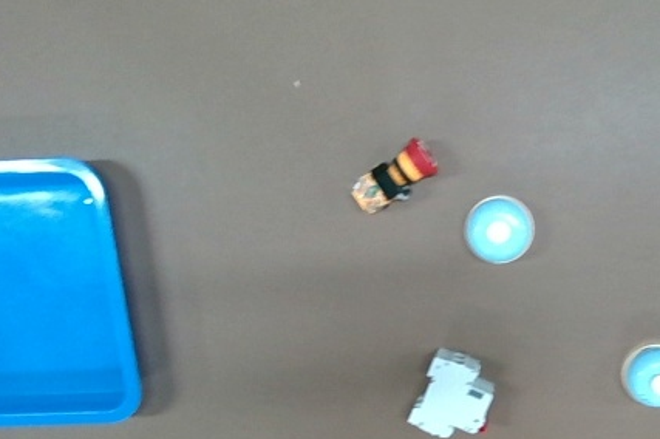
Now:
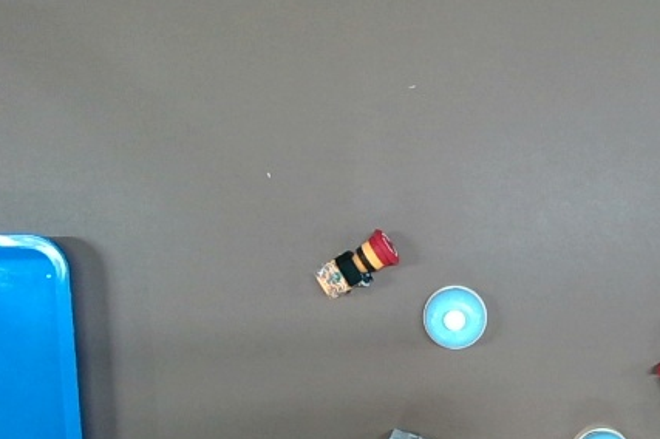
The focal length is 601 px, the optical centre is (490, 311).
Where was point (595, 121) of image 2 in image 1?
[650, 3]
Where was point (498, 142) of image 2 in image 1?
[541, 34]
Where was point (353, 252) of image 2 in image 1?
[388, 164]
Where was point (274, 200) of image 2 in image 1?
[304, 110]
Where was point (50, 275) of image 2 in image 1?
[88, 200]
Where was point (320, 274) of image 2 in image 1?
[356, 188]
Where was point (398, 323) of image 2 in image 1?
[439, 238]
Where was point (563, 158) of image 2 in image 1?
[613, 48]
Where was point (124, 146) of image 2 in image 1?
[147, 59]
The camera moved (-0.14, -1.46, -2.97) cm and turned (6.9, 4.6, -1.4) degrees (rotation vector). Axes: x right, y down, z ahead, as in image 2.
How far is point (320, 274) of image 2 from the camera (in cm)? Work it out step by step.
In image 1: (356, 188)
Lens distortion: small
With the camera's turn undone = (356, 188) rotated by (-6.9, -4.6, 1.4) degrees = (309, 256)
Shift in y = 256 - 274 = -18 px
Pixels from centre = 256 - 311 = -55 px
Depth = (focal length * move down - pixels from centre * move ahead) / shift = (601 * (-1.46) - (-55) * (-2.97)) / (-18) = (-877.46 - 163.35) / (-18) = -1040.81 / (-18) = 57.8 cm
